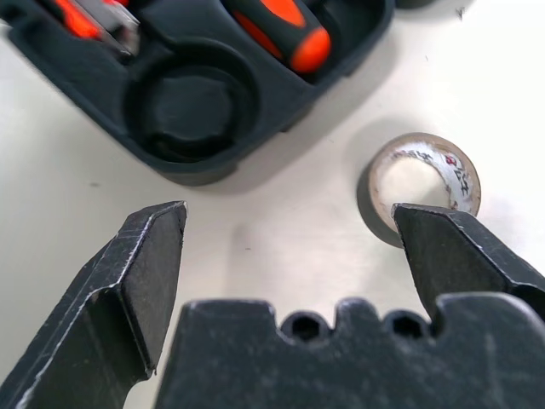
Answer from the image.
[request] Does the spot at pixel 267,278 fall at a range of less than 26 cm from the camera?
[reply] yes
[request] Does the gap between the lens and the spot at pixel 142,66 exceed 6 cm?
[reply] yes
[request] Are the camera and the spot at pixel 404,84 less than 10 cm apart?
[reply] no
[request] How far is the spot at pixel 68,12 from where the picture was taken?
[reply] ~13.6 cm
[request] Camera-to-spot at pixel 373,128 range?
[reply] ~14.4 cm
